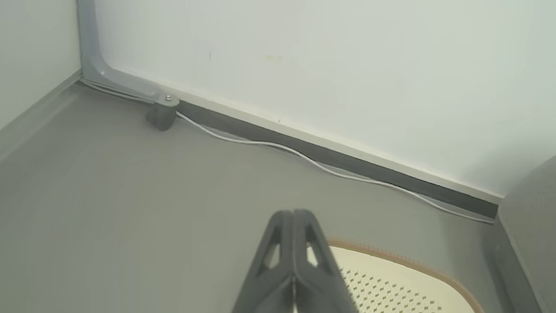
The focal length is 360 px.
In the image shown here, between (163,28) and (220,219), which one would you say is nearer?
(220,219)

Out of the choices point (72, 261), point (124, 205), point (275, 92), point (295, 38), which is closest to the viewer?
point (72, 261)

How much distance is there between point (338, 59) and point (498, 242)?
0.521m

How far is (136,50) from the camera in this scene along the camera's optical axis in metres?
0.824

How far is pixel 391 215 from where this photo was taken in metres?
0.816

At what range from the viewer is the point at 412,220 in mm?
824

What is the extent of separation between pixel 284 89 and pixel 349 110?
0.153 metres

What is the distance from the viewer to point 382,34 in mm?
710

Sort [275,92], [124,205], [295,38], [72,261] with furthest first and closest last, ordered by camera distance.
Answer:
1. [275,92]
2. [295,38]
3. [124,205]
4. [72,261]

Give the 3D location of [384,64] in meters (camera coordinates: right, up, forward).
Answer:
(0.222, 0.190, 0.744)

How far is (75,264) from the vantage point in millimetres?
543

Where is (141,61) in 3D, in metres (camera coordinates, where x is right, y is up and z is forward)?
(-0.303, 0.210, 0.840)

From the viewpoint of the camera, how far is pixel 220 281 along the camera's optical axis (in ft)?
1.894

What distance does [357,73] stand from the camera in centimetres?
76.6

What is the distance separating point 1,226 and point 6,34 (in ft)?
0.969

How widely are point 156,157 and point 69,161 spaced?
0.157 m

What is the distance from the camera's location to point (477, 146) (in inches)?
32.18

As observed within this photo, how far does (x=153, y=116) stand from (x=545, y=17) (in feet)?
2.632

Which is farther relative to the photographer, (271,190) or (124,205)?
(271,190)

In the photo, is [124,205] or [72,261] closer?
[72,261]

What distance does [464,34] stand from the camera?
680mm

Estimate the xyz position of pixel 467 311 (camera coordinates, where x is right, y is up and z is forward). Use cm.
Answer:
(27.1, -22.1, 47.1)

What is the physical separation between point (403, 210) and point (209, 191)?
462 mm
